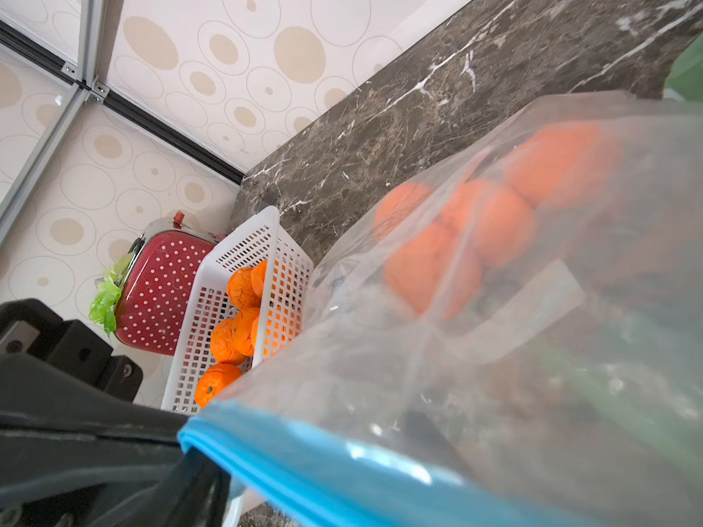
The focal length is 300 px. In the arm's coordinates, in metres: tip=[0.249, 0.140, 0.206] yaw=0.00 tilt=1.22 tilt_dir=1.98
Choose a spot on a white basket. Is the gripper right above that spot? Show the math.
White basket: at (245, 247)
Going straight down, the gripper lands at: (526, 452)
Gap right in the image ≈ -0.298 m
Gap up in the image ≈ 0.274 m
Image right, in the arm's axes = (cos(yaw), sin(yaw)) = (cos(0.00), sin(0.00)) = (1.000, 0.000)
Image up, in the arm's axes = (-sin(yaw), cos(yaw)) = (0.000, 1.000)
Move = gap right × image right + gap up × image up = -0.298 × (1.000, 0.000) + 0.274 × (0.000, 1.000) = (-0.298, 0.274) m
Goal = tip + move = (0.249, 0.140) + (-0.298, 0.274) = (-0.049, 0.414) m
Length of the move = √((-0.298)² + 0.274²) = 0.405 m
Lined up (within 0.02 m)? 0.405 ≥ 0.02, so no
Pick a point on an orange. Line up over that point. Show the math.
Orange: at (222, 374)
Going straight down, the gripper lands at: (526, 452)
Gap right in the image ≈ -0.352 m
Gap up in the image ≈ 0.097 m
Image right, in the arm's axes = (cos(yaw), sin(yaw)) = (cos(0.00), sin(0.00)) = (1.000, 0.000)
Image up, in the arm's axes = (-sin(yaw), cos(yaw)) = (0.000, 1.000)
Move = gap right × image right + gap up × image up = -0.352 × (1.000, 0.000) + 0.097 × (0.000, 1.000) = (-0.352, 0.097) m
Goal = tip + move = (0.249, 0.140) + (-0.352, 0.097) = (-0.103, 0.237) m
Length of the move = √((-0.352)² + 0.097²) = 0.365 m
Lined up already (within 0.02 m)? 0.365 ≥ 0.02, so no
